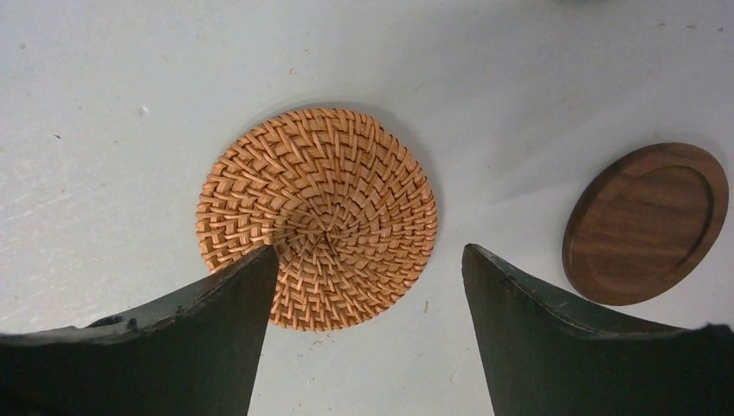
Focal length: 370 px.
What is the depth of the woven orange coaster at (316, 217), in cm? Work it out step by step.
True size: about 9.8 cm
Opposite edges: (232, 144), (407, 290)
Size in pixels = sqrt((407 - 232)^2 + (290 - 144)^2) = 228 px
Distance from the camera = focal length * true size / size in pixels = 370 * 9.8 / 228 = 15.9 cm
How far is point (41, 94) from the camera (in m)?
0.12
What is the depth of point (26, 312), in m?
0.15
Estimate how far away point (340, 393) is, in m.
0.20
